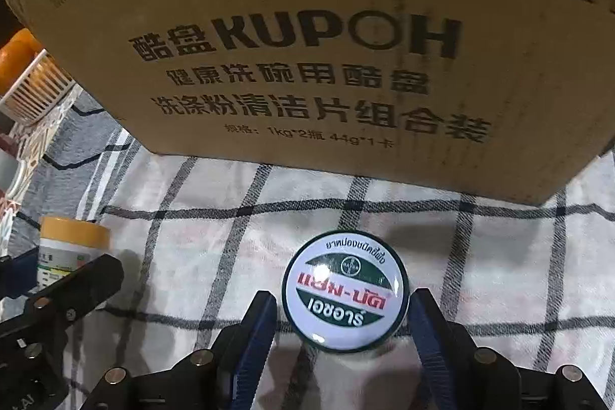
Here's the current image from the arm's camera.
How wide is the round green-and-white balm tin @ <346, 284> from the gripper's point of view?
0.047 m
Distance of the brown cardboard box @ <468, 30> relative to the round green-and-white balm tin @ <346, 284>?
0.090 m
Estimate the distance from the camera to the brown cardboard box @ <468, 30>.
0.055 m
